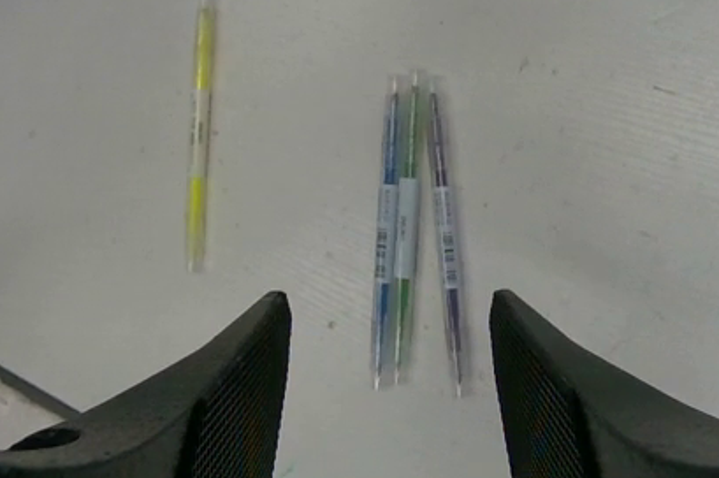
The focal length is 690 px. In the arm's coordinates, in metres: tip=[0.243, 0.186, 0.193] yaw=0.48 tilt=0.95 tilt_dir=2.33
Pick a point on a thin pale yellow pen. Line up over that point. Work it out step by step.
Thin pale yellow pen: pixel (199, 134)
Going straight down, the gripper lands at: (538, 253)
Error right in the image ≈ -0.182 m
Error up in the image ≈ 0.062 m
Image right, in the arm's axes = (cos(yaw), sin(yaw)) = (cos(0.48), sin(0.48)) = (0.887, 0.462)
Image up, in the arm's axes = (-sin(yaw), cos(yaw)) = (-0.462, 0.887)
Move = error right × image right + error up × image up = -0.182 × (0.887, 0.462) + 0.062 × (-0.462, 0.887) = (-0.190, -0.029) m
New position = tip + move = (0.243, 0.186) + (-0.190, -0.029) = (0.053, 0.157) m
Length of the move = √((-0.190)² + (-0.029)²) = 0.192 m
Lined up to begin with (within 0.02 m)? 0.192 ≥ 0.02, so no
